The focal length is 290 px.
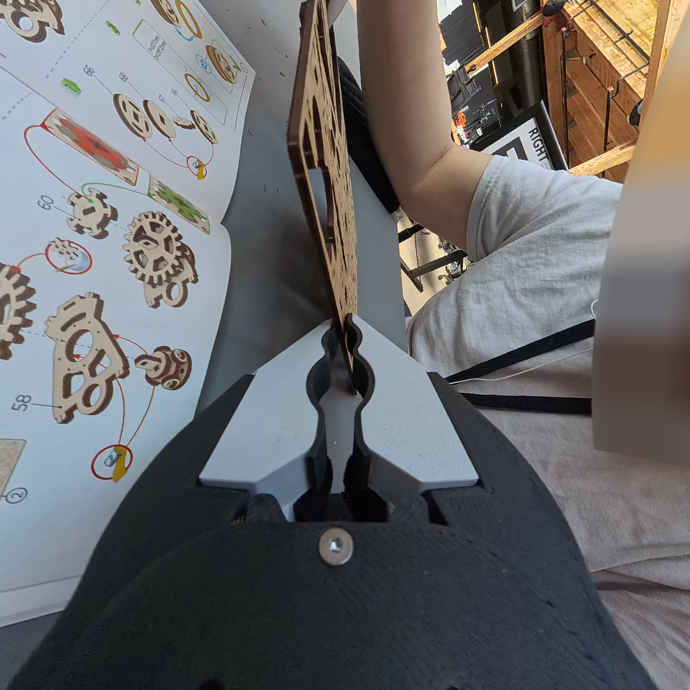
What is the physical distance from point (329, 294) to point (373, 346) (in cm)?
2.5

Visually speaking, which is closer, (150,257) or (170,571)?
(170,571)

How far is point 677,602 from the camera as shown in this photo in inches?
7.93

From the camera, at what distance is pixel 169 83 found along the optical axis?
5.71 inches

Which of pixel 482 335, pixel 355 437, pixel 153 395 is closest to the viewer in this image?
pixel 355 437

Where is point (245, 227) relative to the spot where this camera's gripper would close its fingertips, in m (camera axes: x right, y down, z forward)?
(-0.057, -0.054, 0.016)

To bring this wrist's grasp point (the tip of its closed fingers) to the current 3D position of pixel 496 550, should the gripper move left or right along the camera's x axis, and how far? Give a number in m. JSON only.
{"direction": "right", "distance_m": 0.028}

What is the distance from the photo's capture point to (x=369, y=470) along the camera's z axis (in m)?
0.071

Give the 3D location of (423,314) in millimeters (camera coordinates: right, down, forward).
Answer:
(109, -43, 401)

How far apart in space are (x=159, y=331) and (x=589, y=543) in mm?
337

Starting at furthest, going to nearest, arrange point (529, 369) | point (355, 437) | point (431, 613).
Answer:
1. point (529, 369)
2. point (355, 437)
3. point (431, 613)

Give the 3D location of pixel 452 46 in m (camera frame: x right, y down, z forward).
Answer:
(1.697, -4.689, 4.548)

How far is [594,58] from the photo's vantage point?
4568 mm

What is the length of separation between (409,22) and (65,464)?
16.09 inches

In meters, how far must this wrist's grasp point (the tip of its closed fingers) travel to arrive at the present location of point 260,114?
0.174

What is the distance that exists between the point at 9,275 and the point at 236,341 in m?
0.078

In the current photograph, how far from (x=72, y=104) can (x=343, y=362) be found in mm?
181

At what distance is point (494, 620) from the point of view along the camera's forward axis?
0.042 meters

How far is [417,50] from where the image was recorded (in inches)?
11.20

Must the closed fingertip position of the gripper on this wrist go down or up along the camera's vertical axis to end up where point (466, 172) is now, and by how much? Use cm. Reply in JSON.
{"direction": "up", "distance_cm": 19.5}

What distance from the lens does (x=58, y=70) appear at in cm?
10.5

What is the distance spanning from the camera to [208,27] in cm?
18.5

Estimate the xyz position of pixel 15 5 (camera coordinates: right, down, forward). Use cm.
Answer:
(-11.3, -11.6, 9.9)

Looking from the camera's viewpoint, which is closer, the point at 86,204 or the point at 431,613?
the point at 431,613

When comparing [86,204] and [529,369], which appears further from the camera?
[529,369]

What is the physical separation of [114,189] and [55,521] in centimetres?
10.2

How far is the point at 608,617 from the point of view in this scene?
4.6cm
